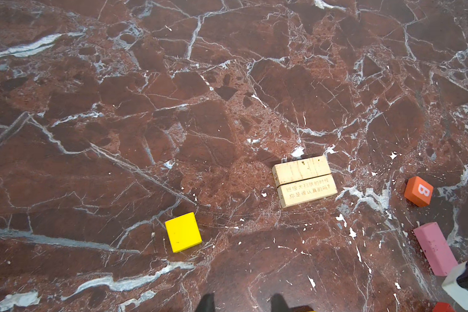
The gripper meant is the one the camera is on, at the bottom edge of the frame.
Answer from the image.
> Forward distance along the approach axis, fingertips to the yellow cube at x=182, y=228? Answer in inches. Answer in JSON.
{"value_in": 4.6}
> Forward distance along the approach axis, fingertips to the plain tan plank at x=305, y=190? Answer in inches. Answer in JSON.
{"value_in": 7.1}
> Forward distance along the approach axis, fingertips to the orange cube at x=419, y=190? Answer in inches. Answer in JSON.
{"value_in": 8.1}
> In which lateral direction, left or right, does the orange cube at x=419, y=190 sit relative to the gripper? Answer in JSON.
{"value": "right"}
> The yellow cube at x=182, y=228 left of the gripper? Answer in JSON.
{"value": true}
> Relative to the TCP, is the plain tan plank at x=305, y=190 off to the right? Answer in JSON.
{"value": true}
